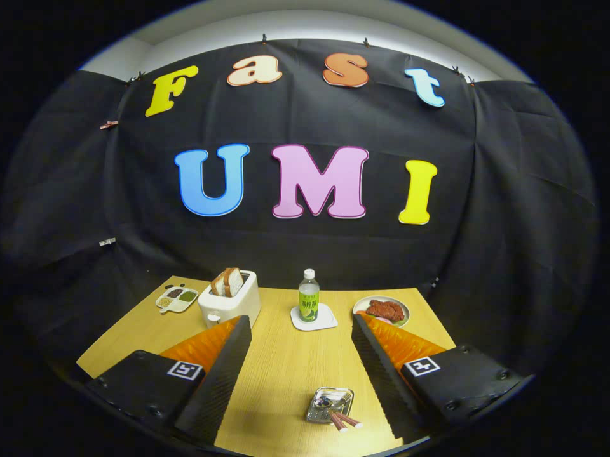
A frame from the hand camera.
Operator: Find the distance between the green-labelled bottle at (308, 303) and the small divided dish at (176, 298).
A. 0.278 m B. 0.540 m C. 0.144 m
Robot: B
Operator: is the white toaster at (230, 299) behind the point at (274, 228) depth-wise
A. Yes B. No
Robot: B
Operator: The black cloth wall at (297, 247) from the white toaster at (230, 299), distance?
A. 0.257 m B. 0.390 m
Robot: B
